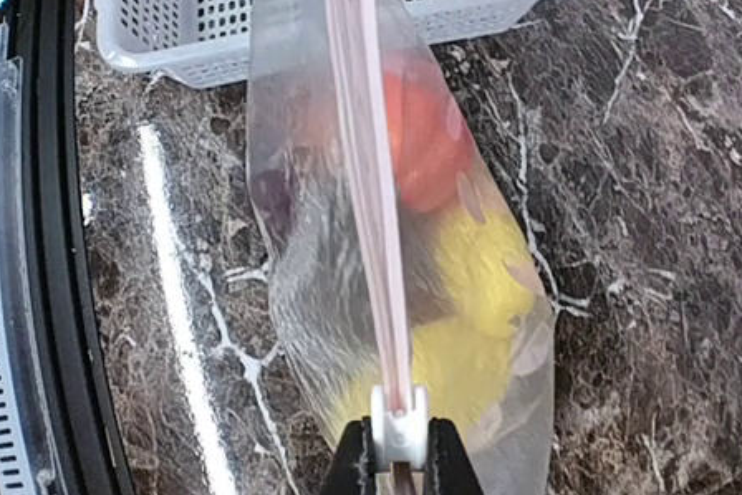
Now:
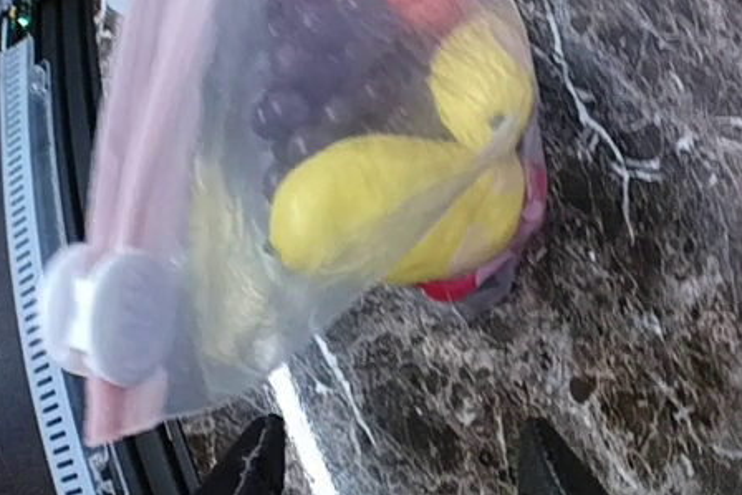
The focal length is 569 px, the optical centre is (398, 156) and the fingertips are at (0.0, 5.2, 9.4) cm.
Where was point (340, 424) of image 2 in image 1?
[272, 482]
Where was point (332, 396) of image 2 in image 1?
[268, 457]
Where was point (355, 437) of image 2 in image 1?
out of view
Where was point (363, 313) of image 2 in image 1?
[304, 391]
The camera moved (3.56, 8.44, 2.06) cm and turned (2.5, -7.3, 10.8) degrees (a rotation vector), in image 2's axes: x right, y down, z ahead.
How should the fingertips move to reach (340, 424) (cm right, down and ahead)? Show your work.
In image 1: (272, 482)
Lens distortion: too large to triangulate
Depth by eye ≈ 31.1 cm
Right of the camera ≈ -3.4 cm
Down from the camera ≈ 15.9 cm
From the fingertips = (right, down, depth) - fingertips = (-3.4, 15.9, 31.1) - (0.0, 5.2, 9.4) = (-3.4, 10.7, 21.7) cm
Between the fingers? no
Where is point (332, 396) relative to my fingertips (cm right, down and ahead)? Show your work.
In image 1: (268, 457)
Lens distortion: too large to triangulate
Depth by eye ≈ 31.9 cm
Right of the camera ≈ -4.0 cm
Down from the camera ≈ 14.4 cm
From the fingertips = (right, down, depth) - fingertips = (-4.0, 14.4, 31.9) - (0.0, 5.2, 9.4) = (-4.0, 9.2, 22.5) cm
Between the fingers? no
